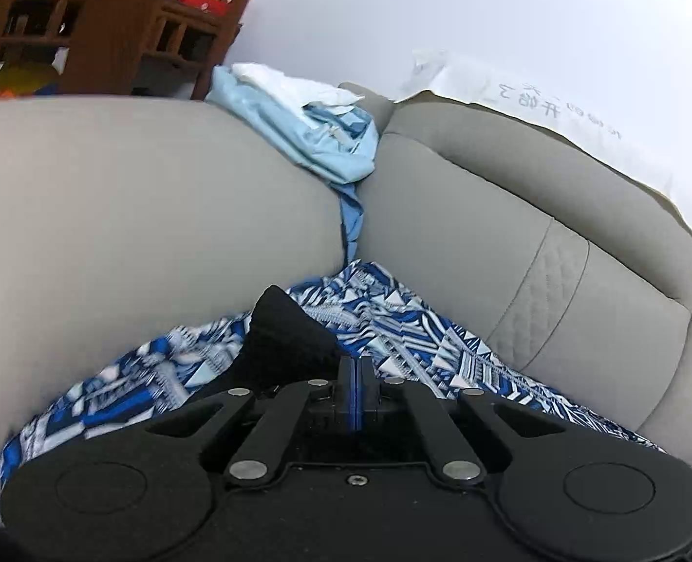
Question: What's farther from the viewpoint: the patterned cloth located at (408, 331) or the point at (117, 119)?
Answer: patterned cloth located at (408, 331)

Question: Where in the image do you see a light blue garment, and how far from the camera (in metres)?
Answer: (320, 131), 0.539 m

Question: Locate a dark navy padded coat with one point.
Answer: no dark navy padded coat in this image

Question: So how far away from us is the grey sofa backrest located at (578, 243) in this picture, in metres? Leave out the unit.
Answer: 0.474

